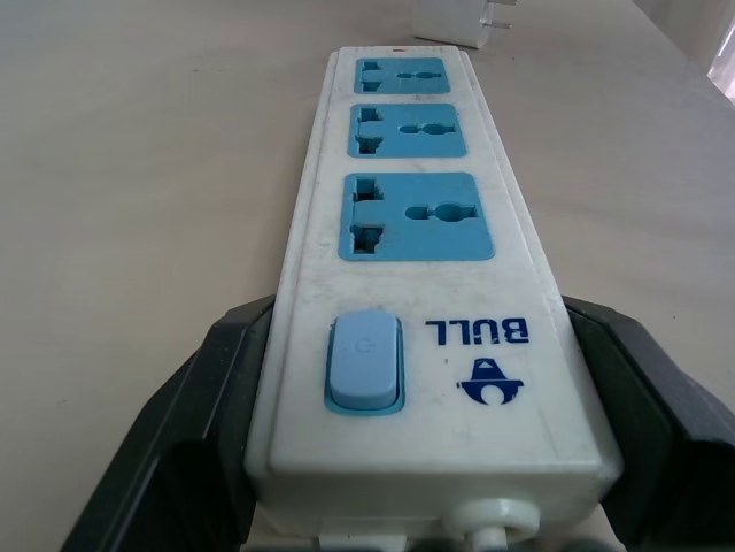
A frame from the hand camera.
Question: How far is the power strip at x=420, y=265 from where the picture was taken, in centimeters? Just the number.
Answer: 9.3

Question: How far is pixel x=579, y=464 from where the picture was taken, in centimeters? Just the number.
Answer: 6.3

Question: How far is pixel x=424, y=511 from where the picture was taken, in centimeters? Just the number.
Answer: 7.0

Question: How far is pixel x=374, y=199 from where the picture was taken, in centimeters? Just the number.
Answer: 11.5

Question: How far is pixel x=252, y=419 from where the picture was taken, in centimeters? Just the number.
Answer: 7.0

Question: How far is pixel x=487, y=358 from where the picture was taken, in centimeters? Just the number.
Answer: 7.6

